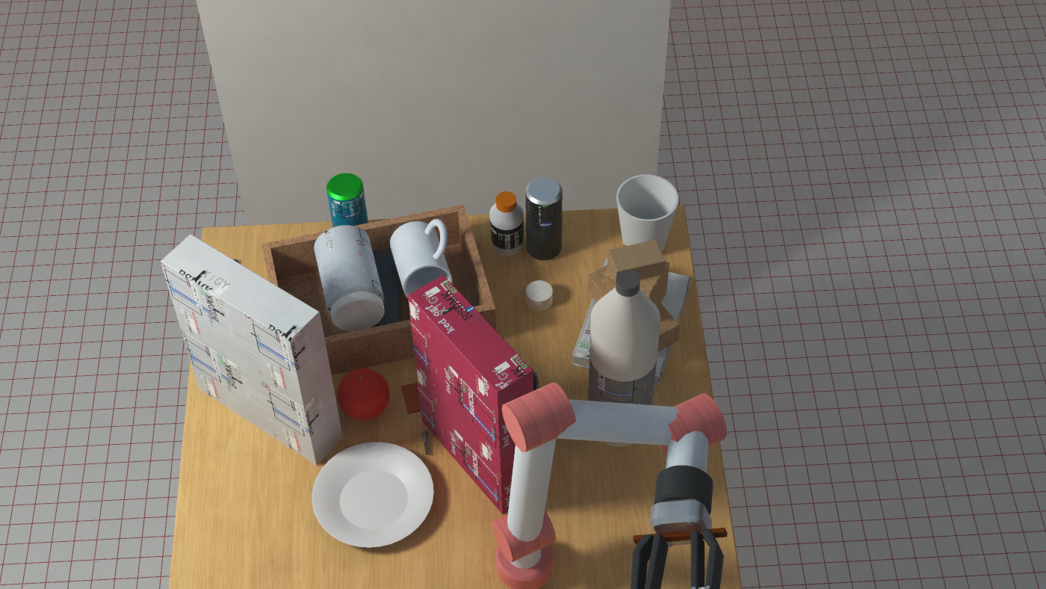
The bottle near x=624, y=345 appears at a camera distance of 7 ft.
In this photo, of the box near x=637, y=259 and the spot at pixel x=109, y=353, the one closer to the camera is the box near x=637, y=259.
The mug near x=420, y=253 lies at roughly 7 ft from the camera.
